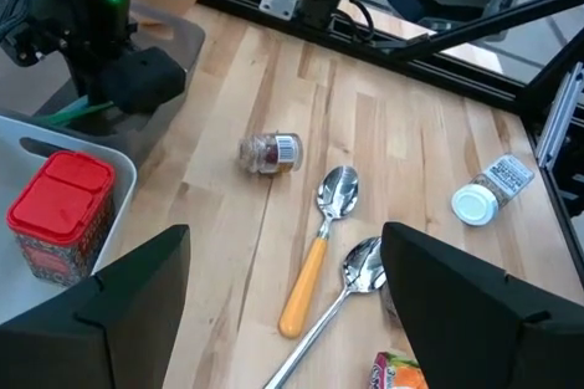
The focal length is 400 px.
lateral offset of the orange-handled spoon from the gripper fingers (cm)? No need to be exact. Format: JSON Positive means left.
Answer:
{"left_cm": -5}
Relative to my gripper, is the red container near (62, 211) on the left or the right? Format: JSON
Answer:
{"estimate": "left"}
